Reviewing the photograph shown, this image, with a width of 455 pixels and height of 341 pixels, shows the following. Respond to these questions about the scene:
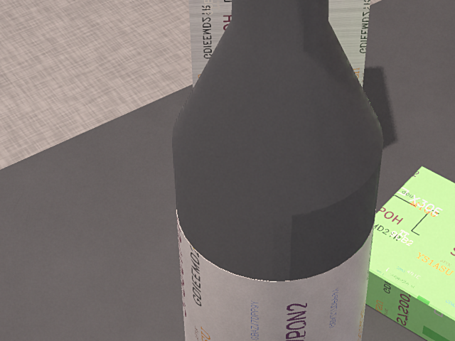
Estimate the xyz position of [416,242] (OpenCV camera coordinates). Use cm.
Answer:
(9.6, 3.7, 58.9)

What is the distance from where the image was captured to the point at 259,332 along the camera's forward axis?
43.9 cm

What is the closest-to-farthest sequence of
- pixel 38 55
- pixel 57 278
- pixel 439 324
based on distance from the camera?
pixel 439 324
pixel 57 278
pixel 38 55

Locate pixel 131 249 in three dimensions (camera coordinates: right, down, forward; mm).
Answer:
(-52, 43, 625)

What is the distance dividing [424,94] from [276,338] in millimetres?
307

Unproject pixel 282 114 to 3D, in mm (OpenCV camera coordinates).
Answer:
(18, -18, 377)

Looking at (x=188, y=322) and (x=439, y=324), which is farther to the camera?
(x=439, y=324)

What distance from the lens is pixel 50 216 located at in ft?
2.111

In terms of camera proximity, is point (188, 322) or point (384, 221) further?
point (384, 221)

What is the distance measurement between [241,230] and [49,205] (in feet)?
0.884

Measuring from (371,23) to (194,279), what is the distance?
36.1cm

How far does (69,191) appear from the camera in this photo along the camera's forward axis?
656 millimetres

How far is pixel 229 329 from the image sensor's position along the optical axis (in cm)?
44.4

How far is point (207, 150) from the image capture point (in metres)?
0.394

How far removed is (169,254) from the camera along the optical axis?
0.623m

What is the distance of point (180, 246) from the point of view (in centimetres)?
44.7

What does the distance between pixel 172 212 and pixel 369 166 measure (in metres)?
0.257

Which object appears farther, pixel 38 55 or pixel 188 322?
pixel 38 55

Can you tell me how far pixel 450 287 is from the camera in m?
0.569

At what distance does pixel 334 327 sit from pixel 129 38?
1.746 meters

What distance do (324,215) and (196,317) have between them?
3.47 inches

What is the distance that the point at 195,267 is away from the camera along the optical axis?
17.13 inches

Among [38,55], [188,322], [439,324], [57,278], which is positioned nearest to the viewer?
[188,322]
